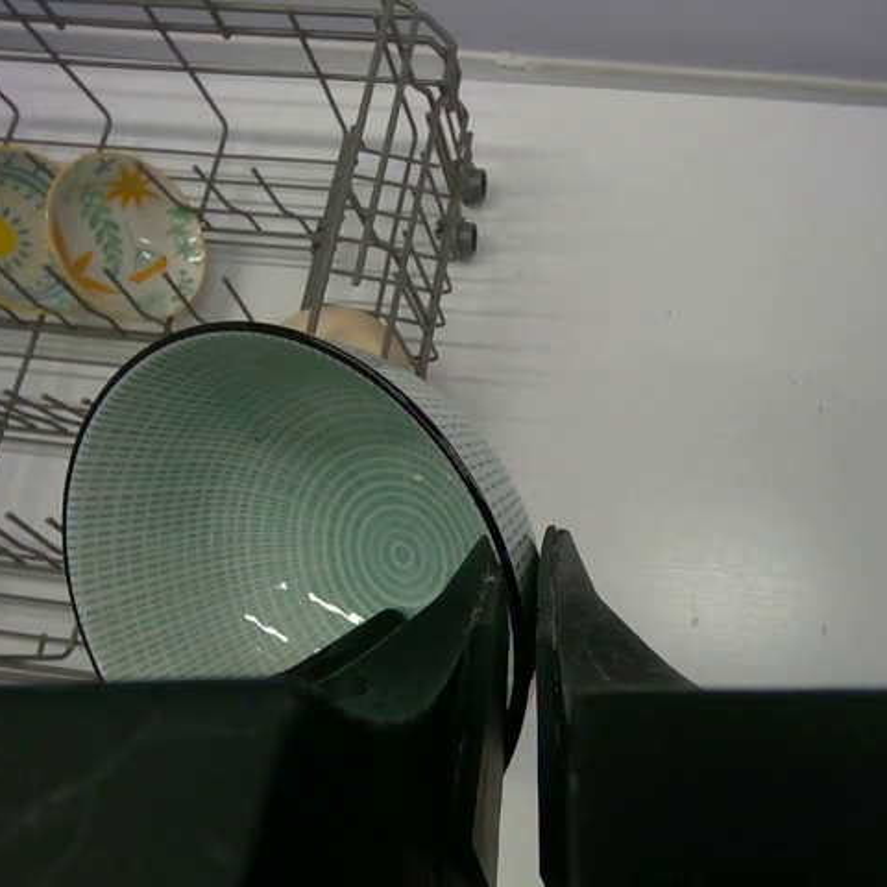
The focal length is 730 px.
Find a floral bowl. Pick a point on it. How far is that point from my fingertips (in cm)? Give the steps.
Where the fingertips would meet: pixel (528, 543), depth ~ 14.9 cm
Floral bowl: pixel (121, 226), depth ~ 55.9 cm
Forward = object depth - fingertip depth = 55.9 - 14.9 = 41.0 cm
Right of the fingertips ~ -33.0 cm
Down from the fingertips ~ -19.1 cm
Distance = sqrt(forward**2 + right**2 + down**2) = sqrt(41.0**2 + (-33.0)**2 + (-19.1)**2) = 56.0 cm
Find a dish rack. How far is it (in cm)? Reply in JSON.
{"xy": [311, 133], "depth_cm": 64.1}
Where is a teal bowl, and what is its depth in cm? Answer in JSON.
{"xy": [274, 488], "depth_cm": 18.1}
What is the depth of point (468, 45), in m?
0.668
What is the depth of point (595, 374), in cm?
57.8
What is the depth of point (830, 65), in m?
0.637
